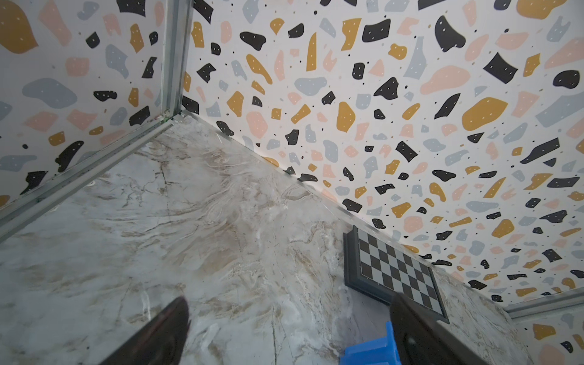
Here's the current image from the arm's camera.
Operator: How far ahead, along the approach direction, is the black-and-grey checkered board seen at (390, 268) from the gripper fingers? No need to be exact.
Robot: Around 11 inches to go.
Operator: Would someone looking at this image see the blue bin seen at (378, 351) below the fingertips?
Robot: Yes.
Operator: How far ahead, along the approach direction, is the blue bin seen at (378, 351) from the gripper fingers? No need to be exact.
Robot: Around 3 inches to go.
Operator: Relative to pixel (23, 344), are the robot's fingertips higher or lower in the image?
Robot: The robot's fingertips are higher in the image.
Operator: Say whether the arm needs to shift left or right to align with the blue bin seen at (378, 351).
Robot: Right.
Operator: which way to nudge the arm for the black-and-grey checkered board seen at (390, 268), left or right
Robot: Going by the photo, right.
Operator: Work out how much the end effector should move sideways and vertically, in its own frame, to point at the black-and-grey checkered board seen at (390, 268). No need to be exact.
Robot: It's 9 inches right and 10 inches down in the gripper's frame.
